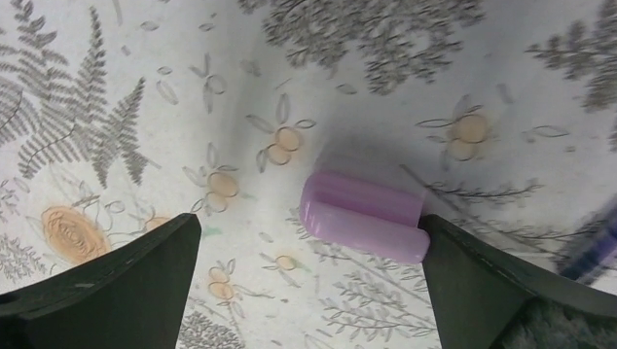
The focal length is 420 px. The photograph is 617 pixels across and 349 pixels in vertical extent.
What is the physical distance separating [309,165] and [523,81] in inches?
2.88

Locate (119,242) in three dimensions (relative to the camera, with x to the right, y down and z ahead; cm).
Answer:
(-9.2, 3.3, 20.4)

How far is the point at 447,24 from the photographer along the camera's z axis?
4.61 inches

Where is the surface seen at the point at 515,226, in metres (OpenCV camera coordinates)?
(0.070, 0.018, 0.142)

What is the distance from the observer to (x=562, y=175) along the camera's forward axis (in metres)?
0.129

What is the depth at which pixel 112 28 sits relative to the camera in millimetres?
146

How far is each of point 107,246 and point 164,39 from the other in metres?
0.115

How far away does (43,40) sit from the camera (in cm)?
15.7

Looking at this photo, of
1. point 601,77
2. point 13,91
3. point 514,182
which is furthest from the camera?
point 13,91

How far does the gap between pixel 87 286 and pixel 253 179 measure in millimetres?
86

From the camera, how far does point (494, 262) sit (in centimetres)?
9.5

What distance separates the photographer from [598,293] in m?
0.077

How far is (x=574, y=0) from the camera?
0.348 ft

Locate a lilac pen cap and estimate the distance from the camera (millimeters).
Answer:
(366, 215), 142 millimeters

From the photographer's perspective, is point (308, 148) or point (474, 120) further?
point (308, 148)

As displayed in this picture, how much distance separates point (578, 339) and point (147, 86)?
0.147 m

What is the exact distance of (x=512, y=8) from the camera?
0.111 metres

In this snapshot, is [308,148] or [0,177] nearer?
[308,148]

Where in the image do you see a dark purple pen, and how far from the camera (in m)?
[615,235], 0.126 m
